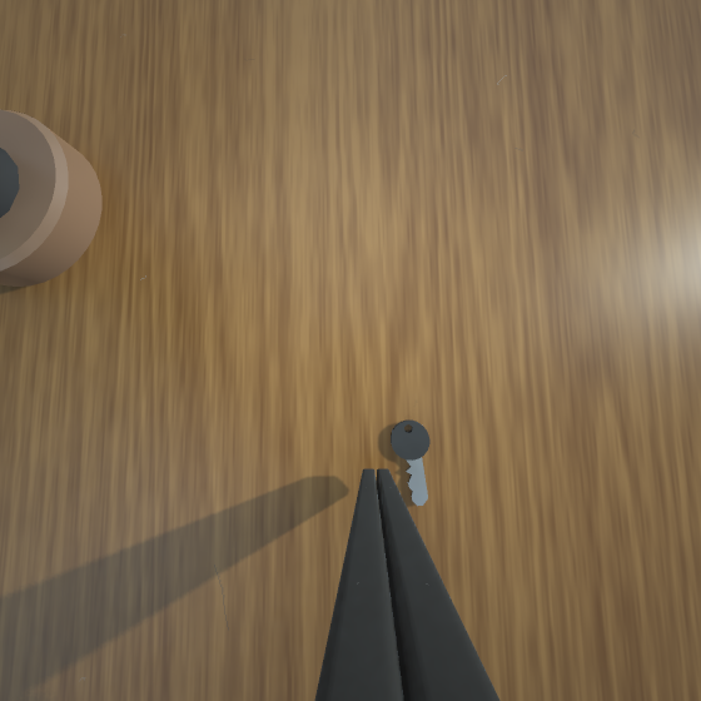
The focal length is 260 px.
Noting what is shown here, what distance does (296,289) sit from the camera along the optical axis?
13.8 cm

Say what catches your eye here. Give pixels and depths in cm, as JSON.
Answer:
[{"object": "key", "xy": [413, 455], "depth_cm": 12.5}]

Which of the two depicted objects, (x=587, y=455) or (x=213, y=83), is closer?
(x=587, y=455)

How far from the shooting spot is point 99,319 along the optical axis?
0.468 ft

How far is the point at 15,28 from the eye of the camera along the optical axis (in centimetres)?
16.2

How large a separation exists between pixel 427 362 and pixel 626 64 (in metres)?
0.193

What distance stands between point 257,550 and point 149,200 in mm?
196

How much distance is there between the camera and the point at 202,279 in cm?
14.1

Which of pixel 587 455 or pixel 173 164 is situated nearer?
pixel 587 455

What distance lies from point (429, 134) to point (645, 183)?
113 mm

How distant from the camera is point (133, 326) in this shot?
0.141 m

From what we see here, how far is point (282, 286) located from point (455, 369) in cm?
9.9

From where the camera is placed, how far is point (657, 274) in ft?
0.425

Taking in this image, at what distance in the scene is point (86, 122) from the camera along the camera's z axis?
0.153 meters

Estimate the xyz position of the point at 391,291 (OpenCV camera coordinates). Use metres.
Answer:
(0.021, -0.031, 0.136)

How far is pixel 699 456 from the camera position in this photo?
0.399ft

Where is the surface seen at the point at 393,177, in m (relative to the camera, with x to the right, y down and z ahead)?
(0.023, -0.094, 0.141)
